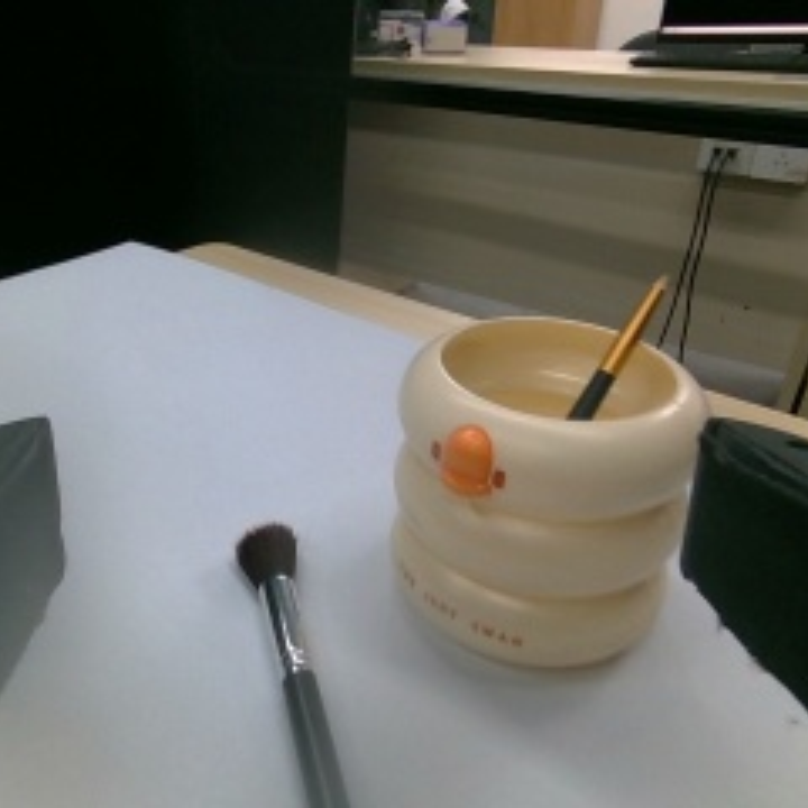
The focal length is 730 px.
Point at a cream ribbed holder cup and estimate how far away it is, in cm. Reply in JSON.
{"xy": [540, 523], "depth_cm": 22.7}
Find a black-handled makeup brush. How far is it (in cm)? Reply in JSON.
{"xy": [267, 547], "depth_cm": 29.3}
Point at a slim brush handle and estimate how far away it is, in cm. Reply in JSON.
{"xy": [301, 688], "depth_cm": 23.9}
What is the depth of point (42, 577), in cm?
8.5
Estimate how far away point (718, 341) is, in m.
1.420
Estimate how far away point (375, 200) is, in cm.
181.0
